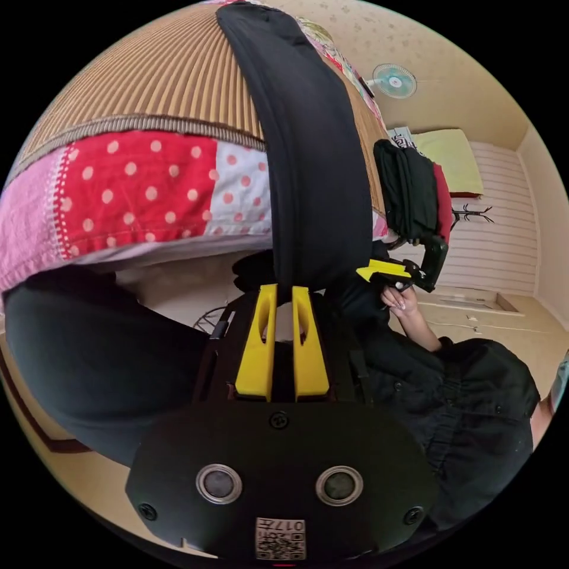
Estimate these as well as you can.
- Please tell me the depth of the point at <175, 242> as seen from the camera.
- About 12.3 cm
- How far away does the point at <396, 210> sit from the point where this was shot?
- About 52.0 cm
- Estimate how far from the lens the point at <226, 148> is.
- About 10.4 cm
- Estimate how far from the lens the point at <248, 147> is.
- About 11.7 cm
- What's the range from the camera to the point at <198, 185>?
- About 10.4 cm
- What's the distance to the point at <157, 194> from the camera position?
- About 8.4 cm
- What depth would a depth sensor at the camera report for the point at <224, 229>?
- About 14.5 cm
